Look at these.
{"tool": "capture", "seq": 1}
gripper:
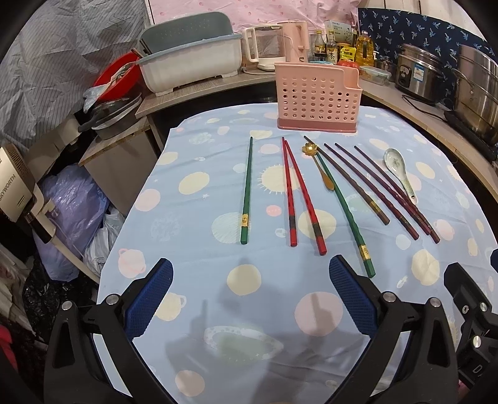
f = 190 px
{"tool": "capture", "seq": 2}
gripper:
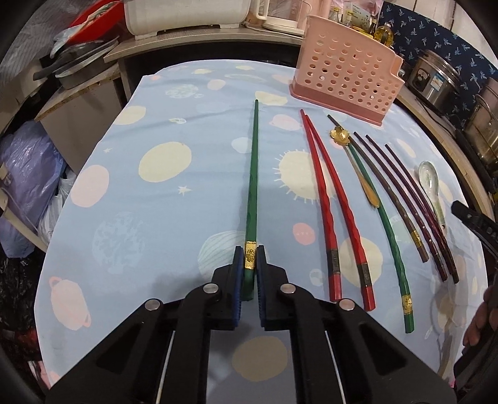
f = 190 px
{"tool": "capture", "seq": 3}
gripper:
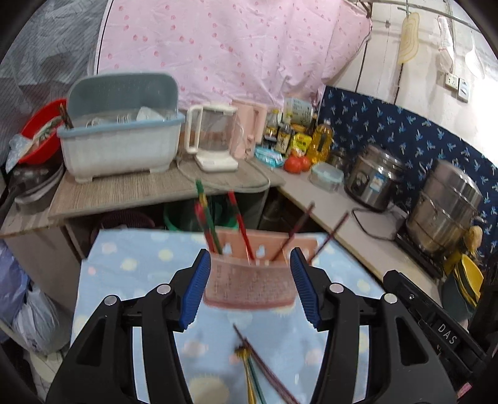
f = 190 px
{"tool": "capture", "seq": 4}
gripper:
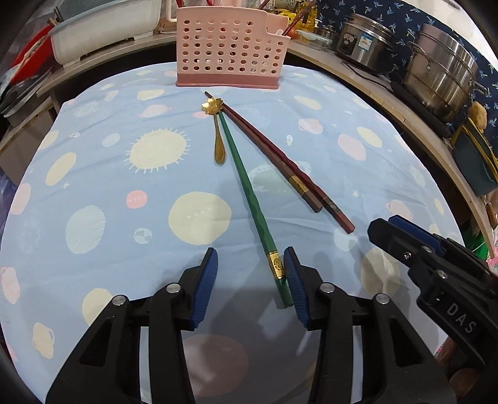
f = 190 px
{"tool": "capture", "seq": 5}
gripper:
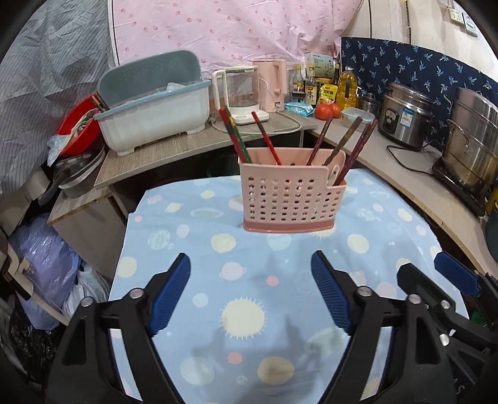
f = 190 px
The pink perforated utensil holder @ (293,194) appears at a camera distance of 12.0 inches.
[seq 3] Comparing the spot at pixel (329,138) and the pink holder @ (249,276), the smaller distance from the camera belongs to the pink holder @ (249,276).
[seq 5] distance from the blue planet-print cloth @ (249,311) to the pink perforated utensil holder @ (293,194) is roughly 7.7 inches
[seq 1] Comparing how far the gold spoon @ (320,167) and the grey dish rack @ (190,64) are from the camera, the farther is the grey dish rack.
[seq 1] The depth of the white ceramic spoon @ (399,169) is 10.3 inches.
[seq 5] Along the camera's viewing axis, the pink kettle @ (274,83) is 26.9 inches out.
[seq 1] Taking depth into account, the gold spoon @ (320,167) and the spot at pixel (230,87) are 17.8 inches apart.
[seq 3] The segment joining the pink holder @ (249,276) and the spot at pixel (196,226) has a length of 21.8 inches.
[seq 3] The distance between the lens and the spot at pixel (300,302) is 14.1 inches.
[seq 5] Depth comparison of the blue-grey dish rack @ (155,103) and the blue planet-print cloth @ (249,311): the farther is the blue-grey dish rack.
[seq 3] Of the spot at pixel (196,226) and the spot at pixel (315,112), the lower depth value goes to the spot at pixel (196,226).
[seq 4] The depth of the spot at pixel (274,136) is 8.3 inches.
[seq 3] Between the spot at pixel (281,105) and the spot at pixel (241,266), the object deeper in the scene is the spot at pixel (281,105).
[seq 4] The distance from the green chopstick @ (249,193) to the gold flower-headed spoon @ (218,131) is 3.6 inches.
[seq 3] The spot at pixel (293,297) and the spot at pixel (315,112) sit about 48.2 inches from each other.
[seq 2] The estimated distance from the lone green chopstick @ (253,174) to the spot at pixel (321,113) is 6.7 inches.
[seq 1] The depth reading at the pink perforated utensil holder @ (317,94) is 12.7 inches.
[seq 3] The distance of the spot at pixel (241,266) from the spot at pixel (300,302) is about 8.0 inches.
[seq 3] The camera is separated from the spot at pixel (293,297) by 13.1 inches.
